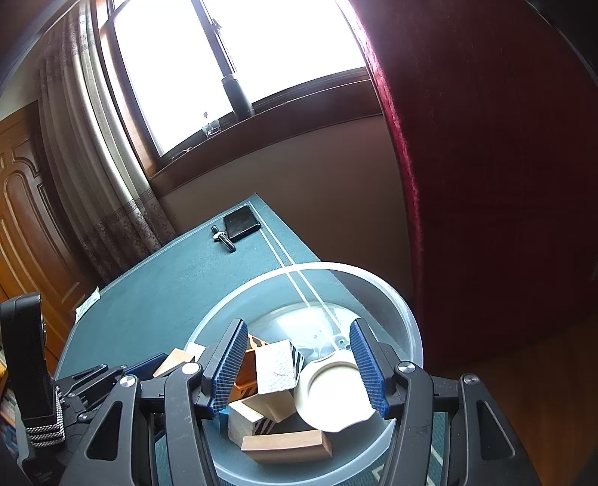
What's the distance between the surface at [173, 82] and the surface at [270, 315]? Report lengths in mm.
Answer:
1041 mm
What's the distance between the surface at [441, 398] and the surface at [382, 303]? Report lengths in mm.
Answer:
134 mm
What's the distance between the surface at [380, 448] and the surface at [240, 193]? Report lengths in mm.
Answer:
836 mm
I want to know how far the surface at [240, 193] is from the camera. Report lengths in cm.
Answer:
80.0 cm
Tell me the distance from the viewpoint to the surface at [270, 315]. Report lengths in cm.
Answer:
26.2 cm
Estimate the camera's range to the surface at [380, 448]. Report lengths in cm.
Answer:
9.4 cm
